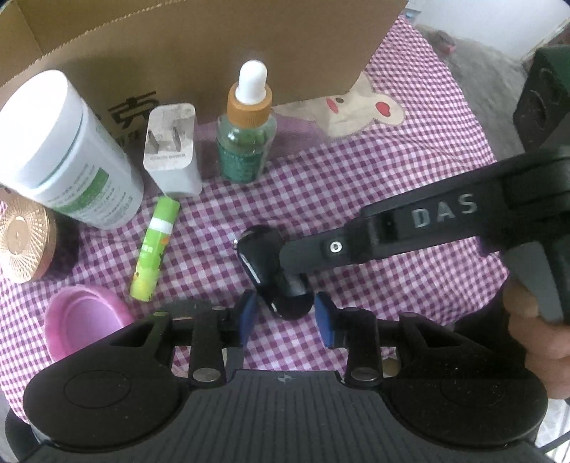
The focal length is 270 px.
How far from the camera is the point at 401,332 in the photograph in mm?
84

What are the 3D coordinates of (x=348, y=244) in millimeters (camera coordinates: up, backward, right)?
(-5, -112, 27)

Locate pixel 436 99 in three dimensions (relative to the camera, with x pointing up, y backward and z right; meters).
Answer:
(0.155, -0.246, 0.175)

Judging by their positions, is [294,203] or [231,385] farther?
[294,203]

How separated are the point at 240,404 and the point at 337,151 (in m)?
0.197

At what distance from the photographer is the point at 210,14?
0.304 feet

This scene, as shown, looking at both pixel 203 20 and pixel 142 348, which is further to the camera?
pixel 203 20

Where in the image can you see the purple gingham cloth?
[356,199]

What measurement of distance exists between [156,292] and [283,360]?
0.100 m

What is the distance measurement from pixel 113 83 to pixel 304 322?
194 millimetres

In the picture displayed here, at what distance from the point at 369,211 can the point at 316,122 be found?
13.6cm

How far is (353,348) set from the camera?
74 millimetres

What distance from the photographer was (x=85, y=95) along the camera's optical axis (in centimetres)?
10.1

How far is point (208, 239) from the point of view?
180 millimetres

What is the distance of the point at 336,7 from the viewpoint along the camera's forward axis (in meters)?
0.111

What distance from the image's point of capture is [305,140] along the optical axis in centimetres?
20.5

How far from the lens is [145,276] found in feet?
0.508

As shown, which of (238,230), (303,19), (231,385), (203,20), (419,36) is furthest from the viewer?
(419,36)
